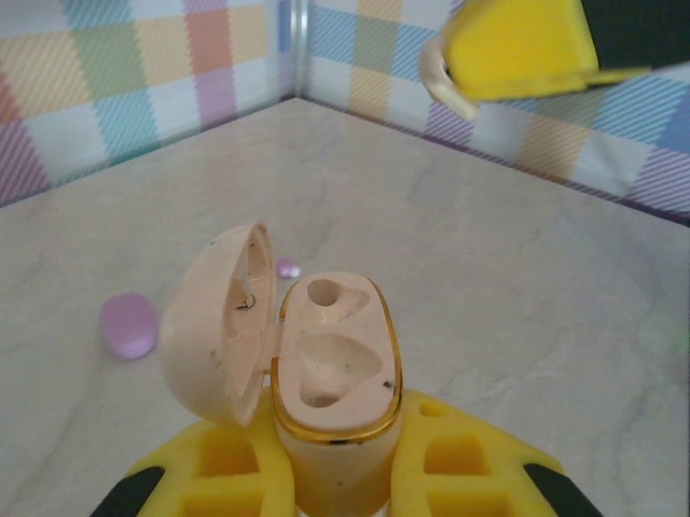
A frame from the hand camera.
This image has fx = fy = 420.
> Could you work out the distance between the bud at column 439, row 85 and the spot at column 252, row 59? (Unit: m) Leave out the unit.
0.741
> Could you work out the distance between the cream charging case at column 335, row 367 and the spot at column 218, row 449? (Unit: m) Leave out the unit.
0.024
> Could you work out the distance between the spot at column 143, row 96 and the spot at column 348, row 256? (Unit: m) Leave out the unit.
0.412
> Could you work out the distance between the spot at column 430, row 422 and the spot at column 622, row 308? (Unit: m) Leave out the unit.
0.468
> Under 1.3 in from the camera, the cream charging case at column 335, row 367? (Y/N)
N
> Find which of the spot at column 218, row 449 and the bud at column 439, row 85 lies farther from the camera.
bud at column 439, row 85
